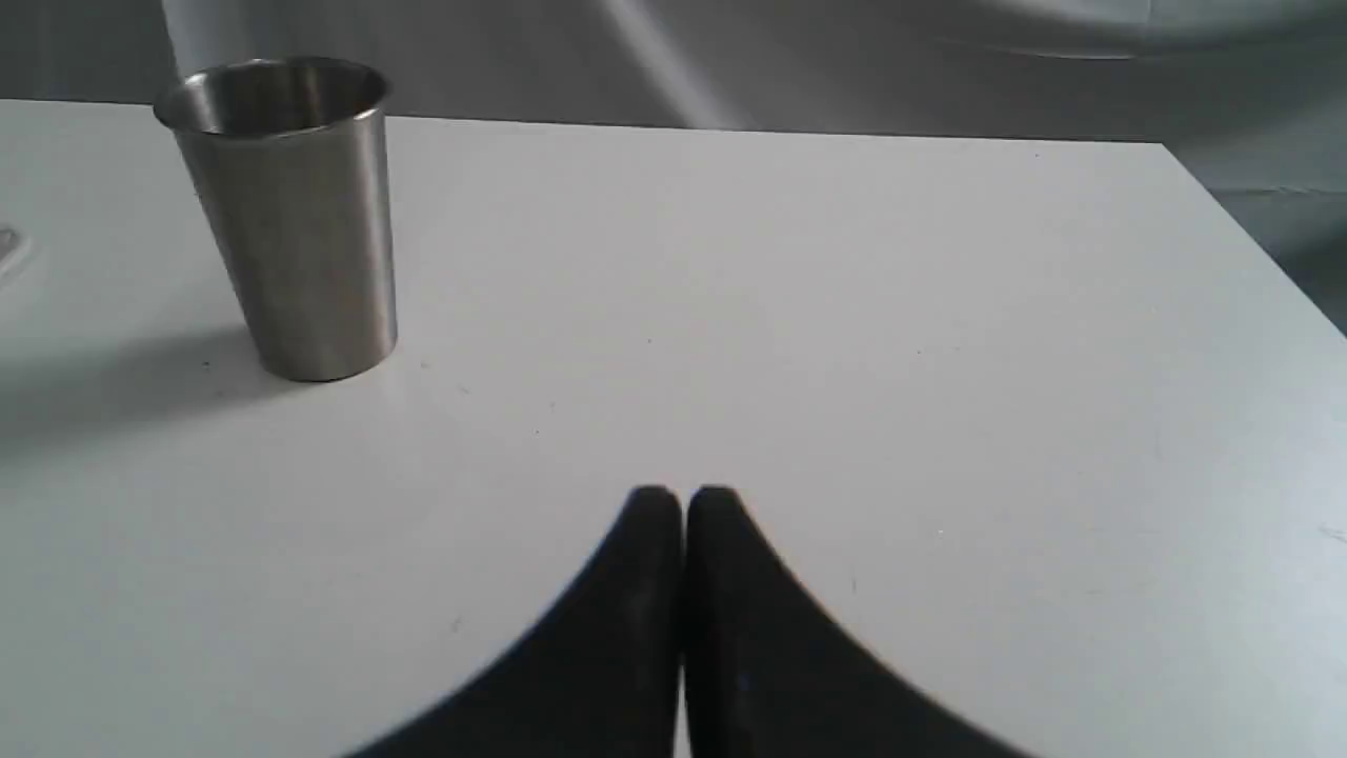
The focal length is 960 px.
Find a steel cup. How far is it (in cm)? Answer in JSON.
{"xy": [289, 215], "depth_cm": 38.0}
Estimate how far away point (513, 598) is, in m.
0.336
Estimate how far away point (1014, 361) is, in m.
0.469
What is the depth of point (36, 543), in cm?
35.2
